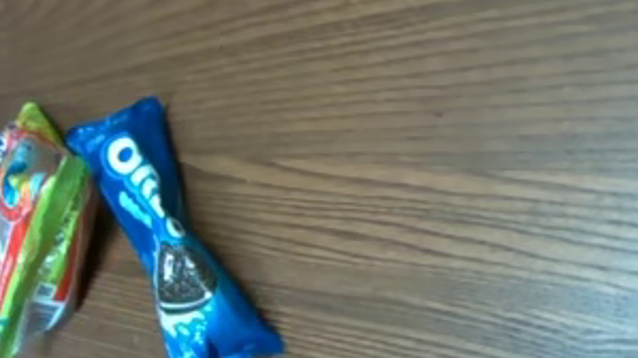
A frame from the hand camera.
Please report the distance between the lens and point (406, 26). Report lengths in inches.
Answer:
I'd say 15.7 inches.
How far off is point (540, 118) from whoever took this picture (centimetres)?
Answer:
Maybe 34.4 centimetres.
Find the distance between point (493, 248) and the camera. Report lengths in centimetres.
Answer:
About 34.1 centimetres from the camera.
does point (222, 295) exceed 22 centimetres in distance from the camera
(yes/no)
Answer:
Yes.
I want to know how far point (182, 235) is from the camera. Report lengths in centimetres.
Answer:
It's roughly 39.8 centimetres from the lens.
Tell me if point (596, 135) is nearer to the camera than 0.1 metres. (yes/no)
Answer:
No.
